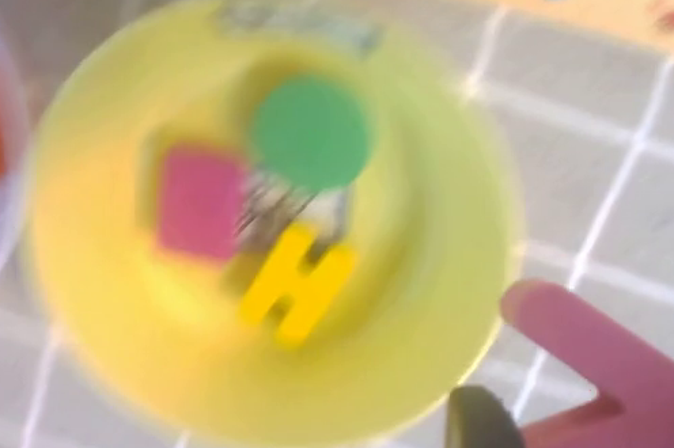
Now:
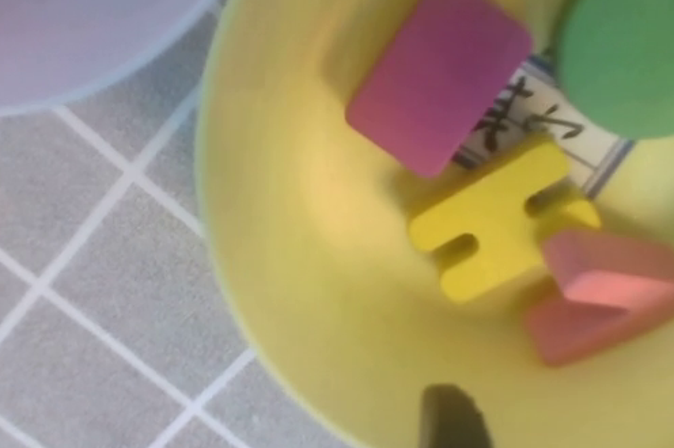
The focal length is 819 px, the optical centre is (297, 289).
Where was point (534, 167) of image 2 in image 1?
[289, 229]
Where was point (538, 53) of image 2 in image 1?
[262, 158]
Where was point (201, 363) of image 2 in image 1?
out of view
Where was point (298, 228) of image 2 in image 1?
[164, 331]
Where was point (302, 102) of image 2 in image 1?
[131, 250]
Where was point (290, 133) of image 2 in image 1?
[131, 273]
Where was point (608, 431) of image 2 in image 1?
[408, 378]
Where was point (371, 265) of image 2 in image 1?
[230, 333]
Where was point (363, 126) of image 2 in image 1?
[171, 250]
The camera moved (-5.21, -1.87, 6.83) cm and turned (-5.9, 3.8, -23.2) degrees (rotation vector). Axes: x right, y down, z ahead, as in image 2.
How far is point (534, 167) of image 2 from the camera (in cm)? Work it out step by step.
Match in image 1: (289, 229)
Lens distortion: small
Without the rotation = (289, 229) rotated by (5.9, -3.8, 23.2) degrees = (277, 136)
Disparity in x = 277 - 534 = -257 px
Pixels from centre = 277 - 297 = -20 px
Depth = (focal length * move right - pixels from centre * move ahead) / disparity = (819 * (-5.21) - (-20) * 6.83) / (-257) = (-4266.99 - (-136.6)) / (-257) = -4130.39 / (-257) = 16.1 cm
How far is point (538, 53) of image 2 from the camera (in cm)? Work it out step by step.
Match in image 1: (262, 158)
Lens distortion: small
Without the rotation = (262, 158) rotated by (5.9, -3.8, 23.2) degrees = (281, 57)
Disparity in x = 281 - 538 = -257 px
Pixels from centre = 281 - 297 = -16 px
Depth = (focal length * move right - pixels from centre * move ahead) / disparity = (819 * (-5.21) - (-16) * 6.83) / (-257) = (-4266.99 - (-109.28)) / (-257) = -4157.71 / (-257) = 16.2 cm
